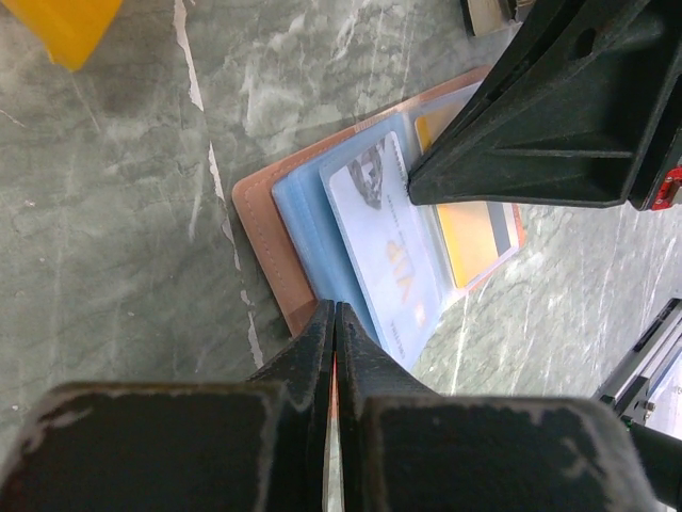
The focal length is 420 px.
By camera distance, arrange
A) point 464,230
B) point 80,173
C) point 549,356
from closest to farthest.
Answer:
point 80,173, point 464,230, point 549,356

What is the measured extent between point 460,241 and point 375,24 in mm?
104

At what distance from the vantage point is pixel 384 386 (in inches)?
3.12

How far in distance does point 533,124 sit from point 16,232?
0.162m

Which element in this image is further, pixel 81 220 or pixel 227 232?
pixel 227 232

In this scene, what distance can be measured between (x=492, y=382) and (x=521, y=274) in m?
0.072

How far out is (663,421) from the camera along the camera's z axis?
61.5 cm

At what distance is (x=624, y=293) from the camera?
16.32 inches

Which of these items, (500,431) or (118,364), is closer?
(500,431)

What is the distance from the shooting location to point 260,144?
141 mm

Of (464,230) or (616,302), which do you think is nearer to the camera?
(464,230)

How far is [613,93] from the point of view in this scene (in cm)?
13.8

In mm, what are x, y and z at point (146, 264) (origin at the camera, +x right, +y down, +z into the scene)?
(-57, 2, 123)

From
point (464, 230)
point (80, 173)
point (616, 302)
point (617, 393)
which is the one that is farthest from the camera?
point (617, 393)

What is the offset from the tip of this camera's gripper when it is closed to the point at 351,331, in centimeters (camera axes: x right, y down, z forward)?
(0.2, 0.1, -3.5)

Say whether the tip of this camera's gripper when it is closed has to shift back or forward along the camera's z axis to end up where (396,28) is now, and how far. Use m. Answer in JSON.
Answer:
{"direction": "forward", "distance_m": 0.024}

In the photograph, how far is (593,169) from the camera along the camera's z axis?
16.0cm

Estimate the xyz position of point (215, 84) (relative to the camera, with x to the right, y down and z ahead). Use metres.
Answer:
(-0.039, -0.054, 0.129)

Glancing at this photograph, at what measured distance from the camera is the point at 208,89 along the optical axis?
128mm

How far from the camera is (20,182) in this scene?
102mm

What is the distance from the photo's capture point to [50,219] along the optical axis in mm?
107

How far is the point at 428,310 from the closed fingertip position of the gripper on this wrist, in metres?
0.056

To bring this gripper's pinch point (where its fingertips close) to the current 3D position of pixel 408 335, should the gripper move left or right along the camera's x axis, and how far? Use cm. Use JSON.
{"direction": "right", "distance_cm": 2.7}

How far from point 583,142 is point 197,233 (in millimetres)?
138

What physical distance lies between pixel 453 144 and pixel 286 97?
0.211ft

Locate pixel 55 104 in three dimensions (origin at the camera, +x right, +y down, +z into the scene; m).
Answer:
(-0.072, -0.039, 0.104)

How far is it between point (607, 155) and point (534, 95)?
0.123ft
